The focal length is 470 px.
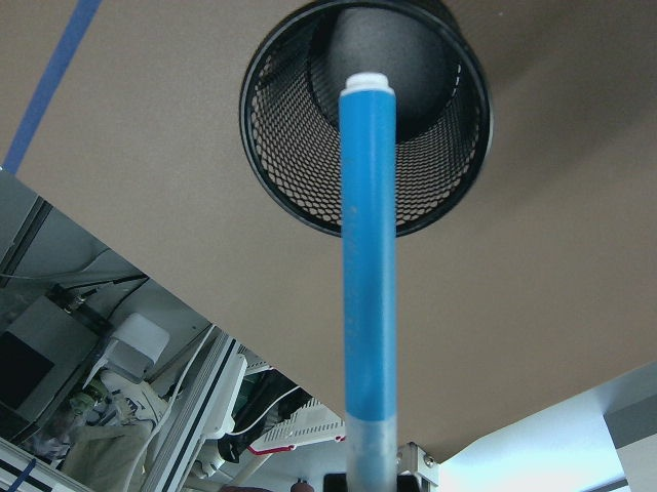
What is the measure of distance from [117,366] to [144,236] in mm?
1347

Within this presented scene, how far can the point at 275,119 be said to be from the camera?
0.693 ft

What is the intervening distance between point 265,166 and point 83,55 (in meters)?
0.170

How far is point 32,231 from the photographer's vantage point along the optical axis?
1422mm

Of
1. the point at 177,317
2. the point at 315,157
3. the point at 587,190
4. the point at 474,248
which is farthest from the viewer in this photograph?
the point at 177,317

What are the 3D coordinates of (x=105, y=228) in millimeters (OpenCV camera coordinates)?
(-166, -12, 353)

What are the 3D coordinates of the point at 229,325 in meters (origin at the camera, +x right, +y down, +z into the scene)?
(-0.081, 0.066, 0.386)

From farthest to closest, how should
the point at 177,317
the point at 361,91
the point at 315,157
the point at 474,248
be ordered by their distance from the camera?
the point at 177,317 → the point at 474,248 → the point at 315,157 → the point at 361,91

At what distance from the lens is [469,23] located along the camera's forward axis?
0.240 metres

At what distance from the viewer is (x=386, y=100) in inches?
4.44

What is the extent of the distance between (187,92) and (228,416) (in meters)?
1.003

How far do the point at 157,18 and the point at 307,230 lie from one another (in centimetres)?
15.4

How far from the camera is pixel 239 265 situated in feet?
1.152

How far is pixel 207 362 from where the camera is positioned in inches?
46.65

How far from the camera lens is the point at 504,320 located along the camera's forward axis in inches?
13.20

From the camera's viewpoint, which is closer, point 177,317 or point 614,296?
point 614,296

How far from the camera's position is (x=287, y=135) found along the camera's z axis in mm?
225

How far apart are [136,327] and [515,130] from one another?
4.833ft

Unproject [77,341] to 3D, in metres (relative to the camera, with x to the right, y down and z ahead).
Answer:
(-0.775, 0.302, 1.459)

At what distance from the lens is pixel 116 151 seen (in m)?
0.317

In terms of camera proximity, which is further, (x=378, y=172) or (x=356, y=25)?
(x=356, y=25)

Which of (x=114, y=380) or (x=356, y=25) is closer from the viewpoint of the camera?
(x=356, y=25)

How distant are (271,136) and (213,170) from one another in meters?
0.119
